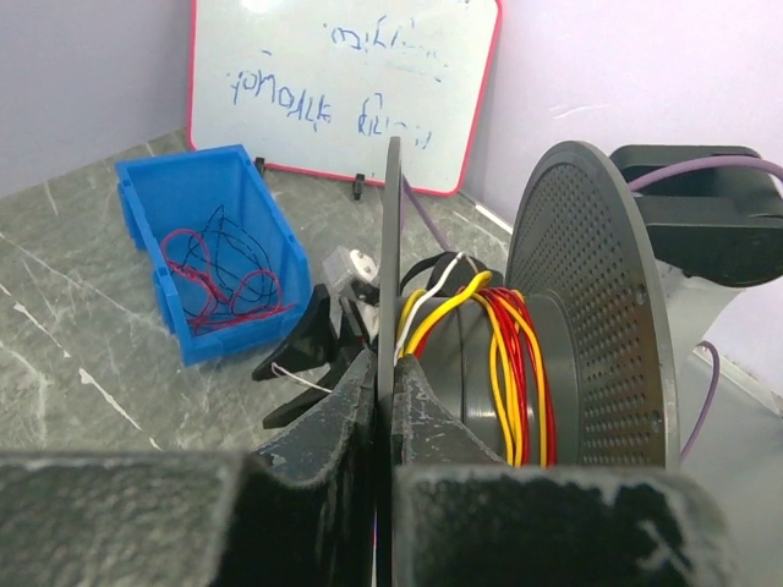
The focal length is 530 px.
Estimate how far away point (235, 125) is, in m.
0.768
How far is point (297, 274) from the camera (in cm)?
60.4
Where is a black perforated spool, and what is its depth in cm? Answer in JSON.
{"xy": [581, 262], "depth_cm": 17.7}
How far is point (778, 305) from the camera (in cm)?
74.5
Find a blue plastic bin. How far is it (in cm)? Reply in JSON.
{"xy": [186, 188], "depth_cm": 66.8}
